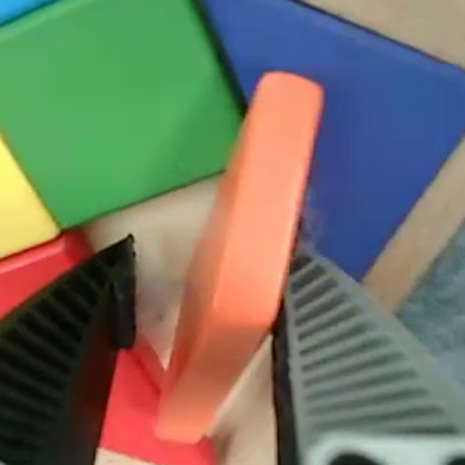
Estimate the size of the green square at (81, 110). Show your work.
Actual size ≈ 3.5 cm
Edges: (9, 144), (216, 50)
Apparent size = sqrt((216 - 9)^2 + (144 - 50)^2) = 227 px
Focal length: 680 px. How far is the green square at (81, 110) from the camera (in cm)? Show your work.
Depth = focal length * actual size / apparent size = 680 * 3.5 / 227 = 10.5 cm
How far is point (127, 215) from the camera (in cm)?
11.8
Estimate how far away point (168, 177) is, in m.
0.108
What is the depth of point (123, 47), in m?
0.098
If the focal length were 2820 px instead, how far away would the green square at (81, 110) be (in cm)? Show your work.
Depth = focal length * actual size / apparent size = 2820 * 3.5 / 227 = 43.5 cm
